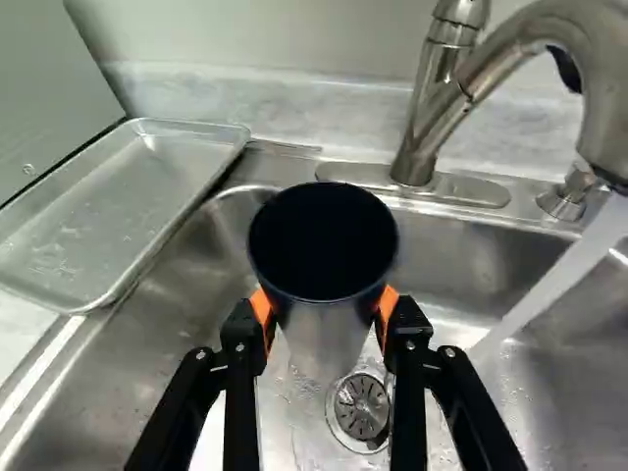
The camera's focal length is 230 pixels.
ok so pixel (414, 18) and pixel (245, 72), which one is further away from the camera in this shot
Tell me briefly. That's pixel (245, 72).
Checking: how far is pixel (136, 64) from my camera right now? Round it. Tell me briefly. Its depth is about 38 centimeters.
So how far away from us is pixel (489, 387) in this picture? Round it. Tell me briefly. 36 centimeters.
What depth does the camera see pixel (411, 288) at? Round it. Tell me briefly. Its depth is about 40 centimeters.
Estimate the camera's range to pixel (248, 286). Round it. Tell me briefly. The depth is 42 centimeters.
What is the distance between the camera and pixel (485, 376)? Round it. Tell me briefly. The depth is 37 centimeters.
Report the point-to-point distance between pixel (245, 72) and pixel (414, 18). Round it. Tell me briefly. ~24 centimeters
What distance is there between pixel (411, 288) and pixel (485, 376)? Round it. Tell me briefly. roughly 17 centimeters
